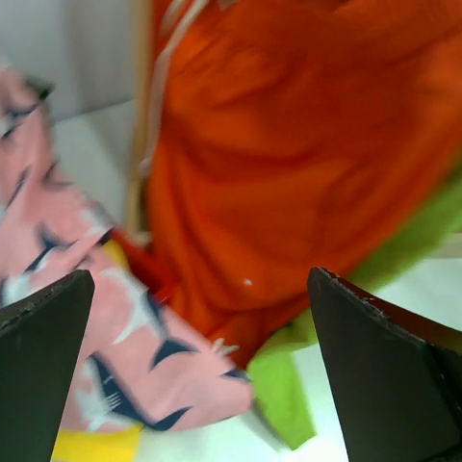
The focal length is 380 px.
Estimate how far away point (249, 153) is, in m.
0.335
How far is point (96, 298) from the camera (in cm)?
37.1
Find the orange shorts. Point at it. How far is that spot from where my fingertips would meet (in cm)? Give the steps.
Where the fingertips would meet: pixel (194, 275), depth ≈ 14.9 cm
Orange shorts: pixel (306, 173), depth ≈ 30.4 cm
Forward = object depth - fingertip depth = 30.4 - 14.9 = 15.5 cm
Right of the fingertips ≈ 8.9 cm
Down from the fingertips ≈ -6.4 cm
Straight-line distance = sqrt(forward^2 + right^2 + down^2) = sqrt(15.5^2 + 8.9^2 + (-6.4)^2) = 19.0 cm
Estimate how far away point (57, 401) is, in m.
0.113
